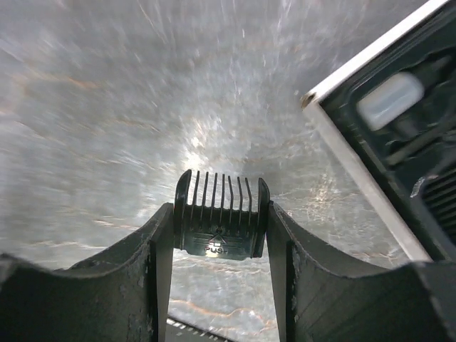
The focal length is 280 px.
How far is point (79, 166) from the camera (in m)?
0.25
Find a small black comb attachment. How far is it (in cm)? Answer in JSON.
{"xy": [212, 231], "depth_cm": 14.2}
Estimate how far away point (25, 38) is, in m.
0.25
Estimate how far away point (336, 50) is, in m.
0.21
